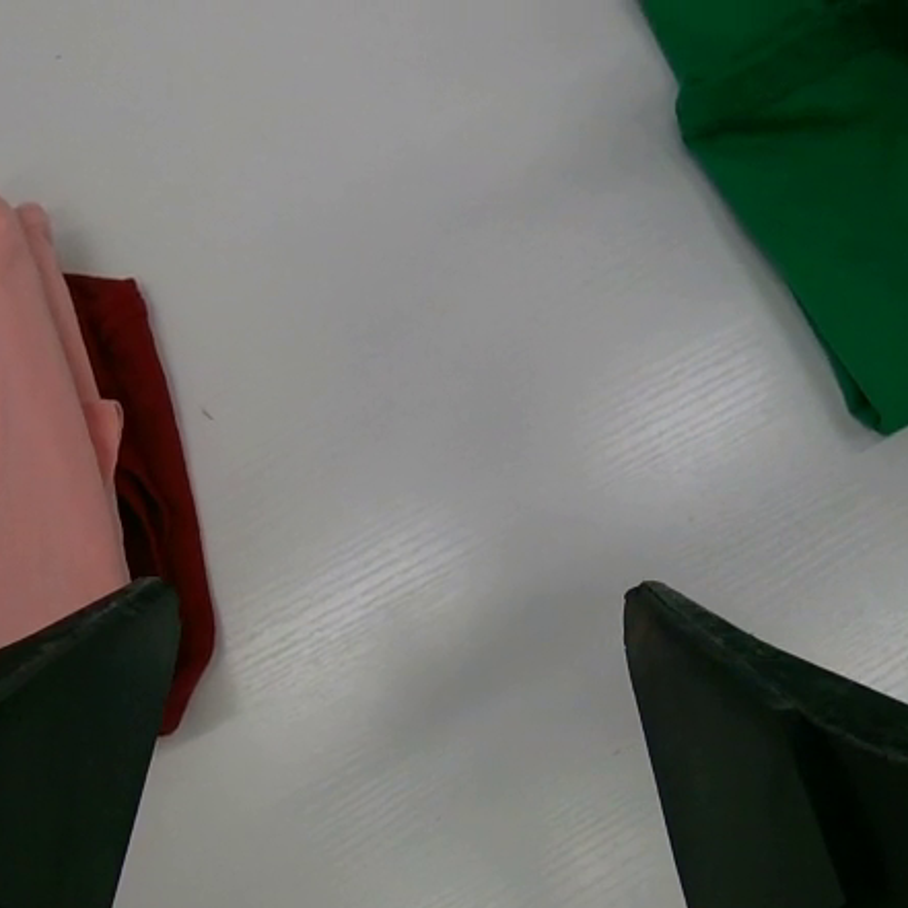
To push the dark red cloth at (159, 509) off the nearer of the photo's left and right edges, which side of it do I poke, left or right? right
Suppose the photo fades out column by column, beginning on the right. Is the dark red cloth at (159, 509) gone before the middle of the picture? no
